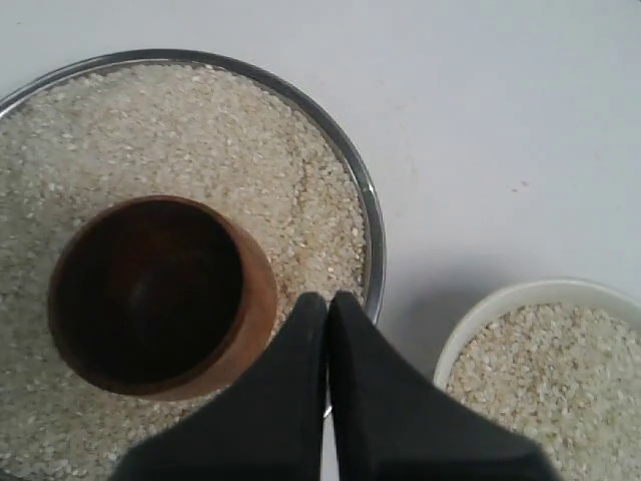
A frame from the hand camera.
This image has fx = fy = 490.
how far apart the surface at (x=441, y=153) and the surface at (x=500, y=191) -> 42 mm
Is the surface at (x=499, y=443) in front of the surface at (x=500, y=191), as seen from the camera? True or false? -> true
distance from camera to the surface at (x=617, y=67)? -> 334 mm
